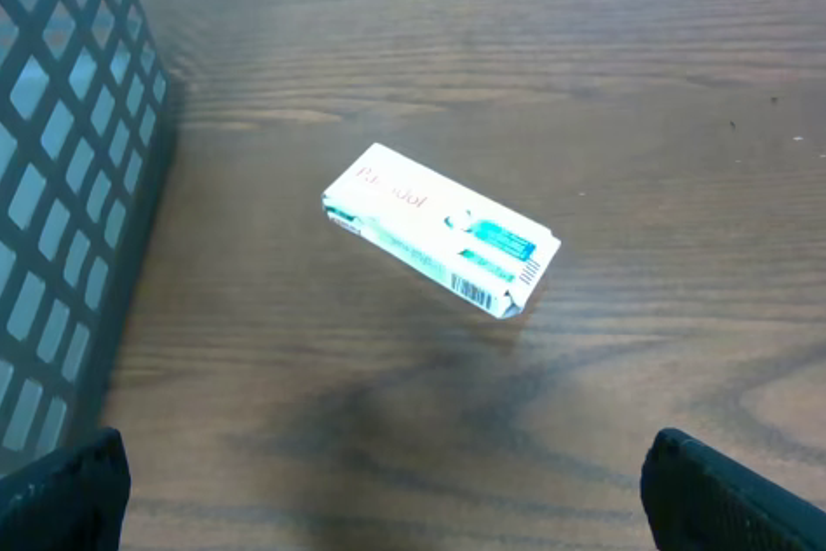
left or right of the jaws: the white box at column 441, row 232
Going by the photo, right.
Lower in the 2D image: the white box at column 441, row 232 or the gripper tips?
In the 2D image, the gripper tips appear lower than the white box at column 441, row 232.
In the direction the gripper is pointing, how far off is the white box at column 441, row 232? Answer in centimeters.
That'd be 21 cm.
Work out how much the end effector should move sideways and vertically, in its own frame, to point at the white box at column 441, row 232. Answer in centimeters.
Go 3 cm to the right and 5 cm down.
